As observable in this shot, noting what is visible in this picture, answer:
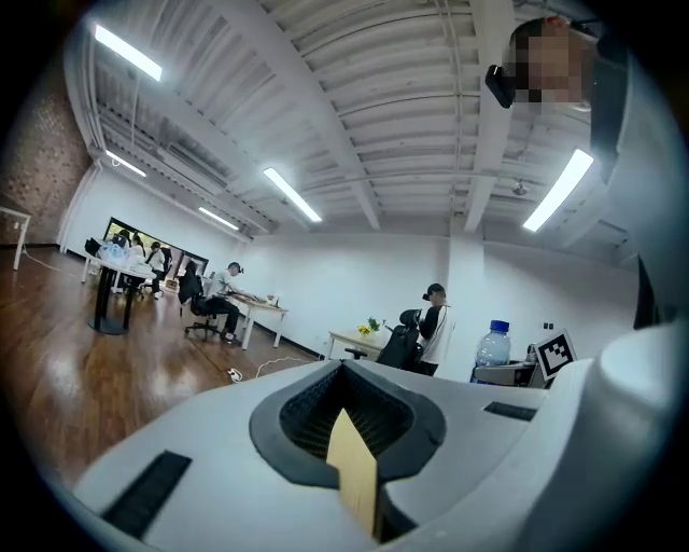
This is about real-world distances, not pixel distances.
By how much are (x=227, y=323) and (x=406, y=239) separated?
10.430 ft

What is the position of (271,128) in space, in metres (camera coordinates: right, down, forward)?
(-0.873, -1.811, 1.521)

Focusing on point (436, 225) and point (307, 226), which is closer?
point (436, 225)

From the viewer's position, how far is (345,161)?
5.353 feet

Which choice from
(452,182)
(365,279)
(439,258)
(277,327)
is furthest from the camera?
(277,327)

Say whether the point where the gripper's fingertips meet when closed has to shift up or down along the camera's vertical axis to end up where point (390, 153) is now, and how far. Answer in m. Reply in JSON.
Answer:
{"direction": "up", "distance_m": 1.481}

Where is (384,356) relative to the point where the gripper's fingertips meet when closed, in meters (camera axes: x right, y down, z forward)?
(0.393, 0.715, 1.303)

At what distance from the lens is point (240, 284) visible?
4.269 m

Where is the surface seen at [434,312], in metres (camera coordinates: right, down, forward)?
(0.840, 0.341, 1.351)

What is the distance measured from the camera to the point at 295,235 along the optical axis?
3.767 metres

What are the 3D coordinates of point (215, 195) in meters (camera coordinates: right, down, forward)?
(-2.833, -1.775, 2.899)

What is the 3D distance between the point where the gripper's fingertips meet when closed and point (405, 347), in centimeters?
132.4

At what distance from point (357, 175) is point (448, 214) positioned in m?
1.596

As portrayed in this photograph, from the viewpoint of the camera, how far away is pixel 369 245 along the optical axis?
2.869 metres

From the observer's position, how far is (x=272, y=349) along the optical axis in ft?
8.191

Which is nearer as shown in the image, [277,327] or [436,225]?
[436,225]

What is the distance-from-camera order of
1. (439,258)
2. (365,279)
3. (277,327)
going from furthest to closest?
(277,327) > (365,279) > (439,258)

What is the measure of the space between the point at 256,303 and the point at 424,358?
2358 millimetres

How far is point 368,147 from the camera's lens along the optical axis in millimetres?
1598

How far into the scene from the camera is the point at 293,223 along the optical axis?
3928 mm

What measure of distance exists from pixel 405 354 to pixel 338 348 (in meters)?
1.692

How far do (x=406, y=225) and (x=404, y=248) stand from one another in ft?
1.335

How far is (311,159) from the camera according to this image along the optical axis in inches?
76.92

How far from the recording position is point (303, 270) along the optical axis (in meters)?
3.392

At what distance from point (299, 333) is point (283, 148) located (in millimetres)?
3139

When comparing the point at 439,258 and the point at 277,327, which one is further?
the point at 277,327

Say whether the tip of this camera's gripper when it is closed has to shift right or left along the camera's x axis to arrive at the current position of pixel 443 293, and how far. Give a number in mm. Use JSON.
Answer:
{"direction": "right", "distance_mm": 1016}
